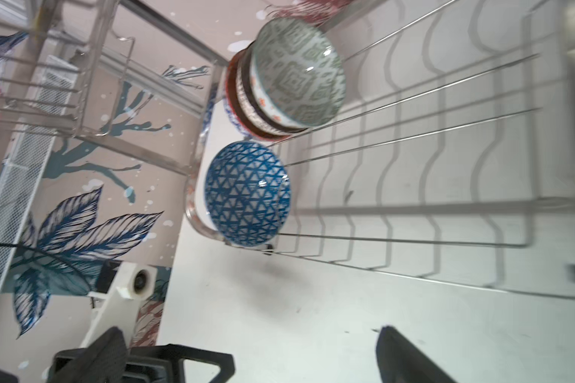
Does the TCP fall short of the grey-green bowl @ 298,73 after 0.13 m along its heading? yes
Does the TCP fall short of the blue bowl @ 246,195 after 0.5 m along its heading? no
Q: lateral offset of the blue bowl @ 246,195 from the end effector's fingertips. left 0.004 m
